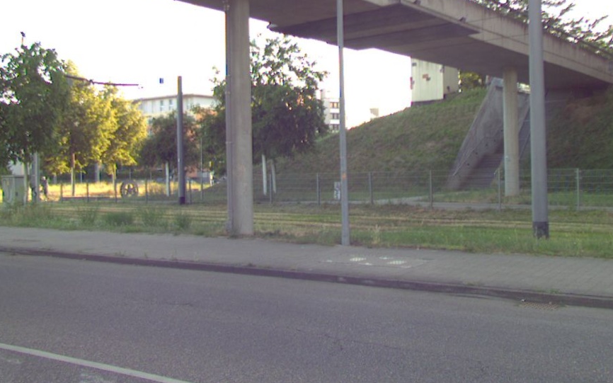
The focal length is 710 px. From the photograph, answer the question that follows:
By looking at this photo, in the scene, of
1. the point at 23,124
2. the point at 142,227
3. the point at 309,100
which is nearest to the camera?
the point at 142,227

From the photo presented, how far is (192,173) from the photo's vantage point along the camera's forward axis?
40013 millimetres

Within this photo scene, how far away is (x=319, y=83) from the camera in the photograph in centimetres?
3488

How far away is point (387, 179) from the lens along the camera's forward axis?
40.1 meters

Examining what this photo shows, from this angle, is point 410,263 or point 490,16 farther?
point 490,16

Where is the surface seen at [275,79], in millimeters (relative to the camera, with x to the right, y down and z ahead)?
(-1598, -5561, 35884)

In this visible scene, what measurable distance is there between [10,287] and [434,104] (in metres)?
39.1

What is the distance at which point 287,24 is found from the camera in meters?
21.3

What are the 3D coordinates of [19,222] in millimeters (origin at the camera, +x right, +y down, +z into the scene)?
(-9360, 981, 22415)

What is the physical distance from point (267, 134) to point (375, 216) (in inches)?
374

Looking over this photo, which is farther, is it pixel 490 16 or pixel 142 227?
pixel 490 16

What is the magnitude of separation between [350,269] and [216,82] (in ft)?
88.1

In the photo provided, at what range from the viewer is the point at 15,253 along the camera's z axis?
14751mm

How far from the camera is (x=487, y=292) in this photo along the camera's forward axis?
957cm

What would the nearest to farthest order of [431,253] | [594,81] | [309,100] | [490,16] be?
[431,253]
[490,16]
[309,100]
[594,81]

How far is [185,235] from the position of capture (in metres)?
17.2

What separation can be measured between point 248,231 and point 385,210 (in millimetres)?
11212

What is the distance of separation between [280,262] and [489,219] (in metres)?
13.3

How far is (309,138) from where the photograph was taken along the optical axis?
3345 centimetres

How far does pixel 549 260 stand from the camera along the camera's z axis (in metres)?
11.9

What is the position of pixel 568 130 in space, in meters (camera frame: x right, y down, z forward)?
(13.42, -3.06, 37.45)

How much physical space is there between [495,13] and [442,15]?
19.5ft

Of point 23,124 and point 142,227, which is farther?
point 23,124
